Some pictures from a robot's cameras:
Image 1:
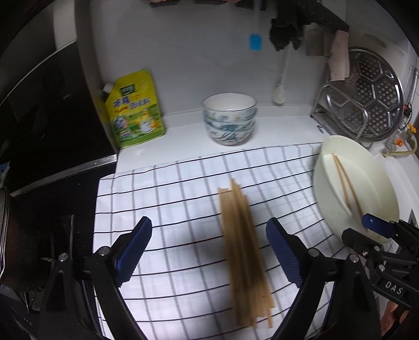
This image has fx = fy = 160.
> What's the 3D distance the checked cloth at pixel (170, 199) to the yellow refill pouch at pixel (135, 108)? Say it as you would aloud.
two hundred thirty-four millimetres
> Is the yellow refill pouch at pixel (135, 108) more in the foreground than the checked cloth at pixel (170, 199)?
no
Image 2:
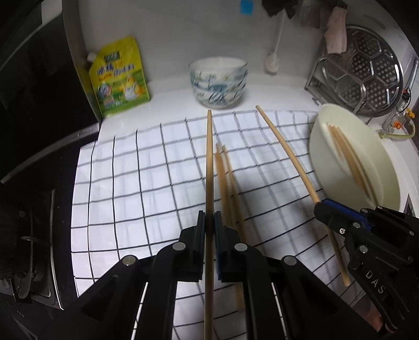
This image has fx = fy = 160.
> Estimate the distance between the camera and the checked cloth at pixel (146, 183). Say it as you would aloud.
two hundred thirty millimetres
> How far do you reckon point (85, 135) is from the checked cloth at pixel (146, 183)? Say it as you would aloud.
two hundred twenty-six millimetres
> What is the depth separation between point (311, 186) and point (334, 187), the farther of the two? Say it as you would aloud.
sixty-four millimetres
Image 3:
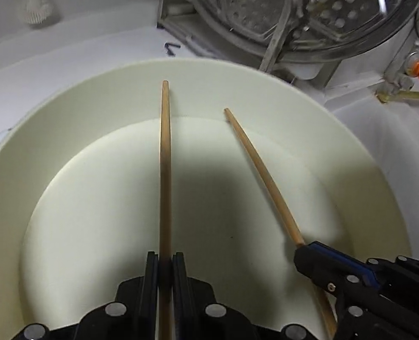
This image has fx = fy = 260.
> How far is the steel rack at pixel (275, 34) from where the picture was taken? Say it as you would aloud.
two hundred thirty millimetres
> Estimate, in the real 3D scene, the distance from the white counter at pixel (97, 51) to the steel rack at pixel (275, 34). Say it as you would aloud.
two hundred thirty-four millimetres
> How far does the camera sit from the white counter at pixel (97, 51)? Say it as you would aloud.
three hundred nine millimetres
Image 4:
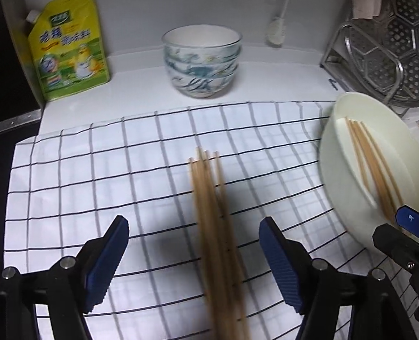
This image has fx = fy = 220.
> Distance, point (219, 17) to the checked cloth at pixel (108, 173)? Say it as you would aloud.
three hundred forty-two millimetres
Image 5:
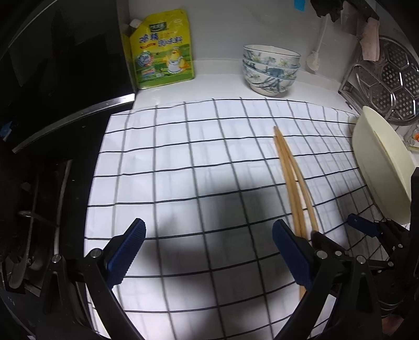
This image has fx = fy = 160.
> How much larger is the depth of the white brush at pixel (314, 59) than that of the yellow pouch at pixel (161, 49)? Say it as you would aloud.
forty-nine millimetres
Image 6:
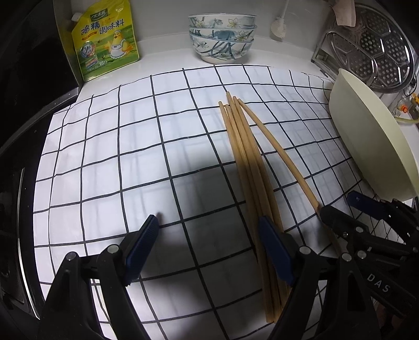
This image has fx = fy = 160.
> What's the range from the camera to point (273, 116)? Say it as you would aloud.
one hundred eighty-seven millimetres
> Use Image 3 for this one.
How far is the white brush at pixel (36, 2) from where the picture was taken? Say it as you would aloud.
two hundred seventeen millimetres
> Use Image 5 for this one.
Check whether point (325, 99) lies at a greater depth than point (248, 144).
yes
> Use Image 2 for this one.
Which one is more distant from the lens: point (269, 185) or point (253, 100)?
point (253, 100)
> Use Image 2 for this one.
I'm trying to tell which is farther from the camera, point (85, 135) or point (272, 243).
point (85, 135)
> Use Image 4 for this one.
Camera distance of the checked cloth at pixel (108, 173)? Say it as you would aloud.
two hundred fifty-two millimetres
